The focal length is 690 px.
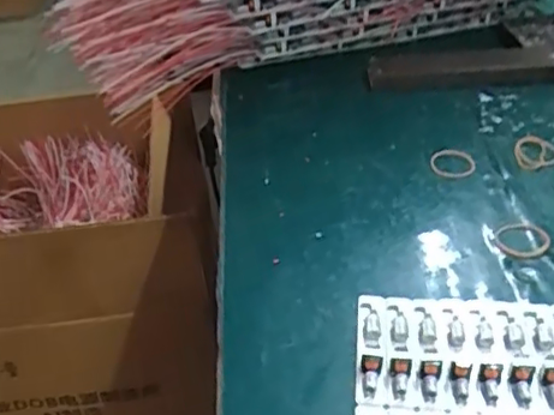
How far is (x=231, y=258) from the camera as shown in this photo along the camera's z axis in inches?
17.43

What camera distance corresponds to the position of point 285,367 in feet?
1.22

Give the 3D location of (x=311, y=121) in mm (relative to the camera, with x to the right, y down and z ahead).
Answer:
(30, -73, 592)

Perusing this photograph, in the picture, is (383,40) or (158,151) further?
(158,151)

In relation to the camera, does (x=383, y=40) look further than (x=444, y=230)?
Yes

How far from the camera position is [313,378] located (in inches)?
14.39

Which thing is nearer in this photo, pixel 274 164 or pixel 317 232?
pixel 317 232

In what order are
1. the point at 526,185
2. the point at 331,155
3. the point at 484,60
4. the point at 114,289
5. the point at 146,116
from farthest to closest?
the point at 146,116 → the point at 114,289 → the point at 484,60 → the point at 331,155 → the point at 526,185

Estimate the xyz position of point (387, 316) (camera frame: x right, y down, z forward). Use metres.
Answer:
(0.062, 0.061, 0.391)

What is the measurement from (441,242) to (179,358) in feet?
1.93

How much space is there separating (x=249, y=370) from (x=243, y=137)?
0.865 ft

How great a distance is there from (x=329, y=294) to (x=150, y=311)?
499 mm

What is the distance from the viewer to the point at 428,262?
424mm

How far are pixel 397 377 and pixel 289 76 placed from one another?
0.35 metres

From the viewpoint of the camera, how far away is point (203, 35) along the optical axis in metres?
0.60

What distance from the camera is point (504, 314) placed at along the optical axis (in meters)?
0.39

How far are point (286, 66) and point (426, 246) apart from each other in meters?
0.27

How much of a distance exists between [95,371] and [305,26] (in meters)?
0.60

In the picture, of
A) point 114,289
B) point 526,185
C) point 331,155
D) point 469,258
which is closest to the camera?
point 469,258

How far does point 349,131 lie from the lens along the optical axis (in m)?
0.55

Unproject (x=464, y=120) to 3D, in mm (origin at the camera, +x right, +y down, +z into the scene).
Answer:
(143, -67, 537)

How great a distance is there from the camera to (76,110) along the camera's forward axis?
41.63 inches

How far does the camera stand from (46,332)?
3.000ft
